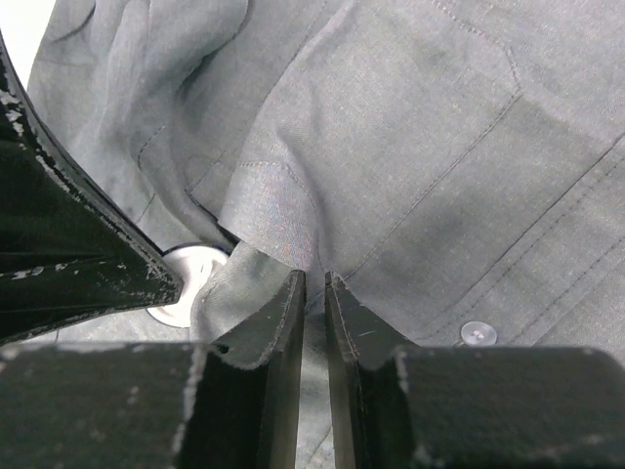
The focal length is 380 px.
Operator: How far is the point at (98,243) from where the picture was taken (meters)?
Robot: Approximately 0.132 meters.
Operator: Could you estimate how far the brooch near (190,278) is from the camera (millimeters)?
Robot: Its depth is about 165 millimeters.
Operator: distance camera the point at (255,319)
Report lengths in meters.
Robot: Its depth is about 0.096 meters.
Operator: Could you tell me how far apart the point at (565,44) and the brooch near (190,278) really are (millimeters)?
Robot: They're about 178 millimeters apart.
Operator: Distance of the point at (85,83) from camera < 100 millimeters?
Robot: No
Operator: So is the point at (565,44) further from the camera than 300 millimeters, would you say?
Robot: No
